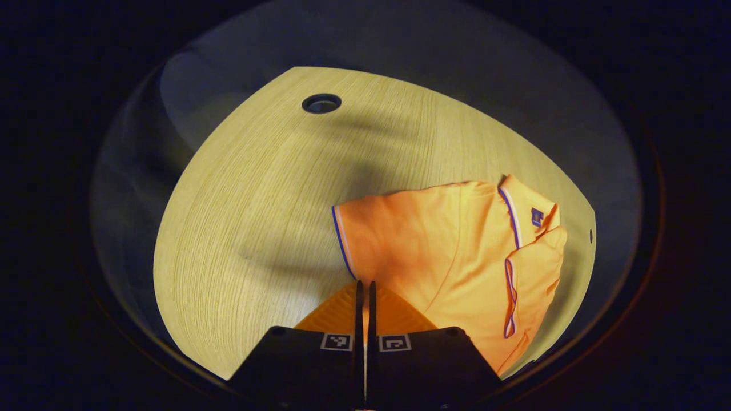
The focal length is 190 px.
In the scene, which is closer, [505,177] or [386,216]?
[386,216]

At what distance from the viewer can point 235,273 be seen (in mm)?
160

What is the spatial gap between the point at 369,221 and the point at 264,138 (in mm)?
199

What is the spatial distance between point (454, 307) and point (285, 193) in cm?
24.6

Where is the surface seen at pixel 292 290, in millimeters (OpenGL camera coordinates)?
(-77, -95, -163)

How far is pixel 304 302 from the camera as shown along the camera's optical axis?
161 millimetres

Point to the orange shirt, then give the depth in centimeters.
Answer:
(451, 251), 18.5 centimeters

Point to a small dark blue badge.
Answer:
(537, 217)

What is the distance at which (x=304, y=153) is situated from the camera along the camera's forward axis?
21.2cm

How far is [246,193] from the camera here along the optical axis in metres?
0.189

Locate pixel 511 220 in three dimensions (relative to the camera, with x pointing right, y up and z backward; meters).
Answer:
(0.211, -0.016, -0.203)

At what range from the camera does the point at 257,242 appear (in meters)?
0.174

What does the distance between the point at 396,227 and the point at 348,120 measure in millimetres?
183

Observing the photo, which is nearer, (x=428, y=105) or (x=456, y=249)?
(x=456, y=249)

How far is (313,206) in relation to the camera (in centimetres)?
19.2

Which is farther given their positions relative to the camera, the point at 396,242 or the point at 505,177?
the point at 505,177

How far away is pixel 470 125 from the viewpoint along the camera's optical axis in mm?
249

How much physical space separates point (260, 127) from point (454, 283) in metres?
0.357

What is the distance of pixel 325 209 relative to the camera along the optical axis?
193 millimetres
